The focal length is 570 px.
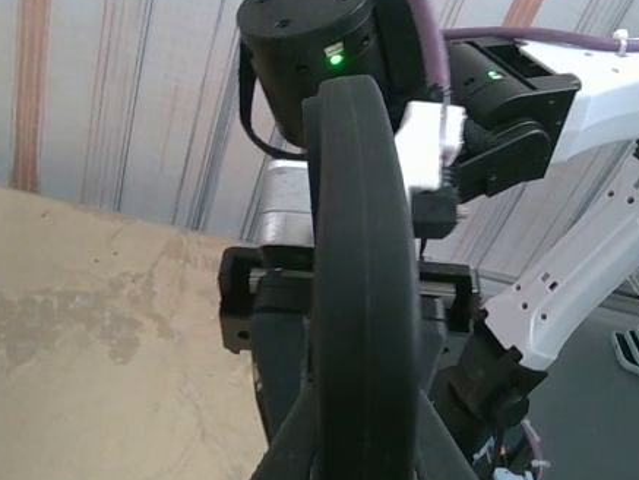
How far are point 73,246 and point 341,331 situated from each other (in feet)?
2.088

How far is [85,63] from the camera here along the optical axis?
2.182 feet

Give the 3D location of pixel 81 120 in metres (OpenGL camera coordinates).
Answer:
(-0.291, 0.146, -0.705)

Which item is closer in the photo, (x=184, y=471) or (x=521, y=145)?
(x=521, y=145)

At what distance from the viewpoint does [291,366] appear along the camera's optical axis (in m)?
0.197

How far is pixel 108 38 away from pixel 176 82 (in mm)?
87

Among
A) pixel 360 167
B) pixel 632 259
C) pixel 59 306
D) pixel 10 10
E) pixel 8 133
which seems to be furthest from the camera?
pixel 8 133

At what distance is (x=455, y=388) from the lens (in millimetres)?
510

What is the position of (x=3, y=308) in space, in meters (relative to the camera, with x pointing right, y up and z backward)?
(-0.294, -0.063, -0.548)

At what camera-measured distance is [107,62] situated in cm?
66.5

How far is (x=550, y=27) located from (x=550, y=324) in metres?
0.385

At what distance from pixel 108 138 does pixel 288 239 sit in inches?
24.61

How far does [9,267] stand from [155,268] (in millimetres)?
143

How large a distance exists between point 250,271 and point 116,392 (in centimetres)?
34.8

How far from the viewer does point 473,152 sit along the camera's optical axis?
0.261 meters

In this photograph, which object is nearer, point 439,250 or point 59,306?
point 59,306

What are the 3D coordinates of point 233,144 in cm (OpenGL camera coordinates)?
(-10.9, 12.3, -73.1)

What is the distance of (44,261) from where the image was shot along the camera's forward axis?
60.8cm

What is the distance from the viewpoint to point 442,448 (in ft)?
0.240

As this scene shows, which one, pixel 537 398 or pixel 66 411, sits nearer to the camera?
pixel 66 411

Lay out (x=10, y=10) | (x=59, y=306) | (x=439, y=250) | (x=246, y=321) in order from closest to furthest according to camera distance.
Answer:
(x=246, y=321) < (x=59, y=306) < (x=10, y=10) < (x=439, y=250)

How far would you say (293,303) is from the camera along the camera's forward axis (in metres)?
0.201

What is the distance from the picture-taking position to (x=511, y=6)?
63.8cm
